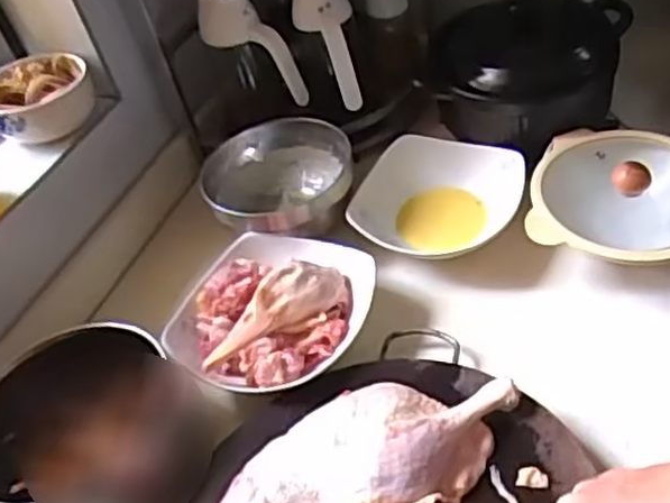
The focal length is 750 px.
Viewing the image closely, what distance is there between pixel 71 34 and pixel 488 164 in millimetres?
447

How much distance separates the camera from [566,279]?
27.58 inches

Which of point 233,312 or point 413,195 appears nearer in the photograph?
point 233,312

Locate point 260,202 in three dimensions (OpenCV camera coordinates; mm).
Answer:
(-76, -55, 831)

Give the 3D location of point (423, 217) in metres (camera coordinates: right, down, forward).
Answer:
(0.097, -0.037, 0.790)

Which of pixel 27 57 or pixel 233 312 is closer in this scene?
pixel 233 312

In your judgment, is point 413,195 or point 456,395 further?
point 413,195

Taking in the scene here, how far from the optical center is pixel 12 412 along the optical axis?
2.237 feet

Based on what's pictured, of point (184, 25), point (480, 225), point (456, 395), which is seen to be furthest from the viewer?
point (184, 25)

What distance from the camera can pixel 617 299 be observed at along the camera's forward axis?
2.249 ft

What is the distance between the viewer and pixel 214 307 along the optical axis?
713 mm

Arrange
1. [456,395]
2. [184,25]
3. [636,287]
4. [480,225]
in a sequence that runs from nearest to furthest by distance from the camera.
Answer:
[456,395], [636,287], [480,225], [184,25]

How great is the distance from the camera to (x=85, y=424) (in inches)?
26.30

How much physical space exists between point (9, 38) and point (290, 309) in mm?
409

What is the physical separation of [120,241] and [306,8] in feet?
1.114

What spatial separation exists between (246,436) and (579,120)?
0.465 meters

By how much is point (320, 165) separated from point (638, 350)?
1.307 ft

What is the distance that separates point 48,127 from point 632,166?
0.556 meters

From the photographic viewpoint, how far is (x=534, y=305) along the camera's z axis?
71.4cm

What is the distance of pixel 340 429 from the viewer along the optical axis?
0.565 meters

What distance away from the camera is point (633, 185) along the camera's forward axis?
0.669 metres

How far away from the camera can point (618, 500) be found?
36.8 centimetres

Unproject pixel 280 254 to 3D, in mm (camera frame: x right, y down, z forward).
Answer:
(-50, 1, 756)
